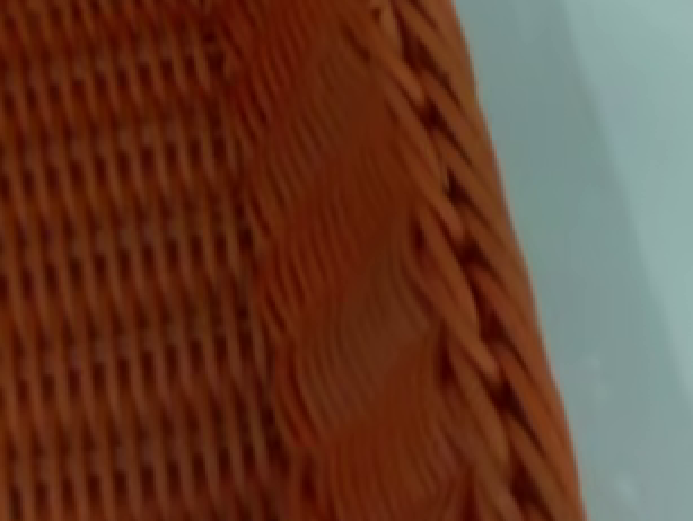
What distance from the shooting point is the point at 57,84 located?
0.36m

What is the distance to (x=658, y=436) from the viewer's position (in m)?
0.32

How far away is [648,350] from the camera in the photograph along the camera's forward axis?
0.33 metres

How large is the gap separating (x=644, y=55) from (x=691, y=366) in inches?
3.18

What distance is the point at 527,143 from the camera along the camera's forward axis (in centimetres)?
34.5

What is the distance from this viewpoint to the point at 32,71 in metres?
0.36

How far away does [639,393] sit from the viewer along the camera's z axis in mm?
322

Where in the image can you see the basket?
[384,330]

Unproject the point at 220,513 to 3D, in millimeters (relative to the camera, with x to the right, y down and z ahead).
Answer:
(-29, 58, 314)

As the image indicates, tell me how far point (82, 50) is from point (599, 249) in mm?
143

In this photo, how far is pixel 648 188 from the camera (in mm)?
339

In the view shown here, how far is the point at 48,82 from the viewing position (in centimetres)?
35.6

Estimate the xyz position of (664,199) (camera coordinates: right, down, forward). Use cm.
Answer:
(7.6, -1.5, 33.7)
